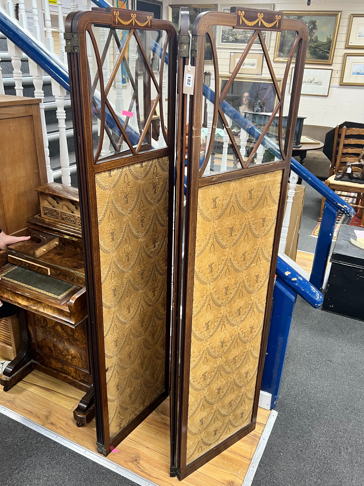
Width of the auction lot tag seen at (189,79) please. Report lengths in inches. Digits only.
1.4
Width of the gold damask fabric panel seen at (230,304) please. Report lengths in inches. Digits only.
12.2
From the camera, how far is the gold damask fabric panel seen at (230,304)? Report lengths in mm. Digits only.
2596
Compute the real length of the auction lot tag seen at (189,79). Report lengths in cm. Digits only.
9.7
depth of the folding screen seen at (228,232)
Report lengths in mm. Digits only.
2416
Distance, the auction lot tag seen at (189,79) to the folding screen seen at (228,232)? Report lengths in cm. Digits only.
66.0
